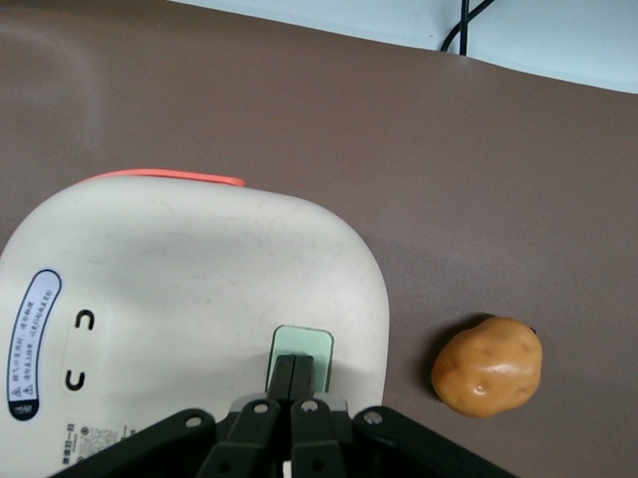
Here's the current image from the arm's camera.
Input: Which way must the pale green button move to reach the potato, left or right?
Output: right
Input: Is the potato thinner than 60 mm in width?
Output: no
Input: The pale green button is staying where it is; to get the potato there, must it go farther from the camera or closer to it?
Output: closer
